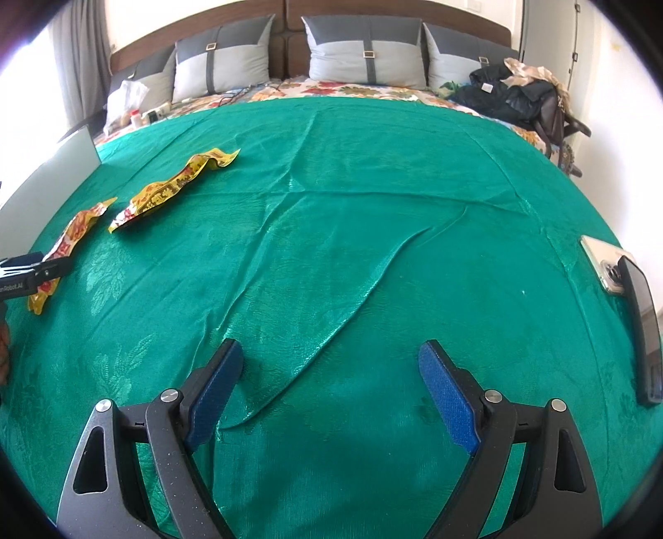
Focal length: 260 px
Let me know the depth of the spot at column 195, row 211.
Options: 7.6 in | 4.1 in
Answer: 7.6 in
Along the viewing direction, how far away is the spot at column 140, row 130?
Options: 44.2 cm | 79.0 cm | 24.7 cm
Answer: 44.2 cm
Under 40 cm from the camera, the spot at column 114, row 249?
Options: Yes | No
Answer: Yes
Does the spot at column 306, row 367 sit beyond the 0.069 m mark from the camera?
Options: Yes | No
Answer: Yes
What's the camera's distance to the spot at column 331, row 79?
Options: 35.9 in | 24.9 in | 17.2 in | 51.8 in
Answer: 35.9 in
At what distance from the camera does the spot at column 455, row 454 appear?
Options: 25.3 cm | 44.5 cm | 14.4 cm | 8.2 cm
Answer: 8.2 cm
